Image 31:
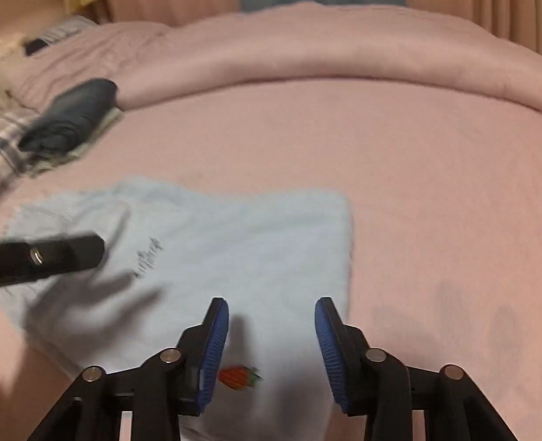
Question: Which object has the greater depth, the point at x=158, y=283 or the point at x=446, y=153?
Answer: point at x=446, y=153

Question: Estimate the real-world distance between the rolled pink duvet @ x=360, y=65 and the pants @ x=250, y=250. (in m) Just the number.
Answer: 0.374

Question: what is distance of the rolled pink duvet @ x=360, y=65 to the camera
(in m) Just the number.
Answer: 0.379

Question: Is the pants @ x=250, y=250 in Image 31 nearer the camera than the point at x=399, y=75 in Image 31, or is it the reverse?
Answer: pants @ x=250, y=250 in Image 31

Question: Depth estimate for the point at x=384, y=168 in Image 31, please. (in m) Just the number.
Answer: 0.242

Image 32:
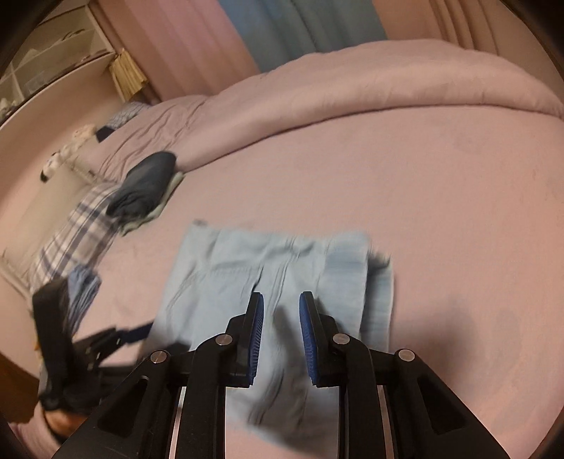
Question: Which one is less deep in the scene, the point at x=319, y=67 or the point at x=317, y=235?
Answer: point at x=317, y=235

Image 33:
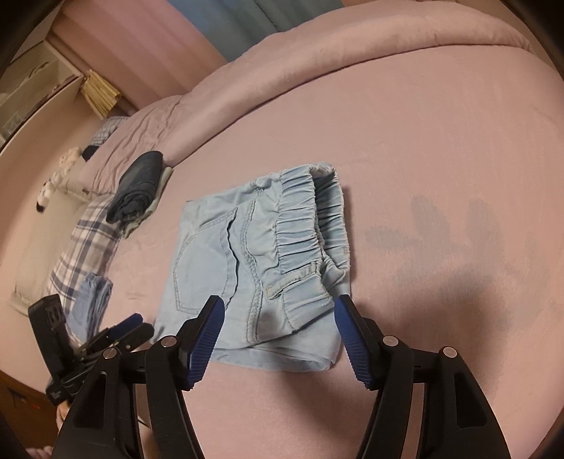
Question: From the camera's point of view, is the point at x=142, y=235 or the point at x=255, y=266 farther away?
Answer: point at x=142, y=235

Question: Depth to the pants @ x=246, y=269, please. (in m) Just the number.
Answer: 0.175

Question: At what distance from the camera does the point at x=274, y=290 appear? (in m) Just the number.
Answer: 0.142

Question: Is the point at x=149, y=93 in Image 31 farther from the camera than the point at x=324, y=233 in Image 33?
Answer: yes

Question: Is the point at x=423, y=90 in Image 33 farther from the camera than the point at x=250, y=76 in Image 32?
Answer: no

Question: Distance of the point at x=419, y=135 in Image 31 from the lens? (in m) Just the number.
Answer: 0.271

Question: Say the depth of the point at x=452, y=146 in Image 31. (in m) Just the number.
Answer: 0.248

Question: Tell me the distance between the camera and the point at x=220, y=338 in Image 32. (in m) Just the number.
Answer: 0.074

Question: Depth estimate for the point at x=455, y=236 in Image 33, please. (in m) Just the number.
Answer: 0.114

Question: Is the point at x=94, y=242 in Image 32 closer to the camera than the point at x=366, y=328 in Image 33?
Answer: no

